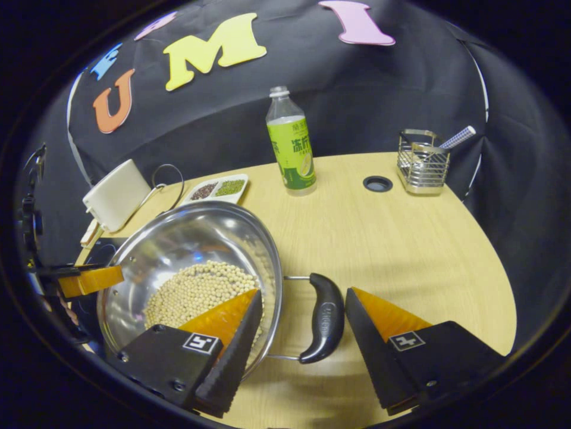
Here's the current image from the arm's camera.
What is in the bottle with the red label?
The bottle's label is green, not red, and the bottle looks mostly clear inside.

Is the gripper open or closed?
It is open.

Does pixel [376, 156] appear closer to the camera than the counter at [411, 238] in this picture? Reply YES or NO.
NO

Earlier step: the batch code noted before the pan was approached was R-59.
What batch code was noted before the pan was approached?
The batch code noted was R-59.

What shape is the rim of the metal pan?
Round.

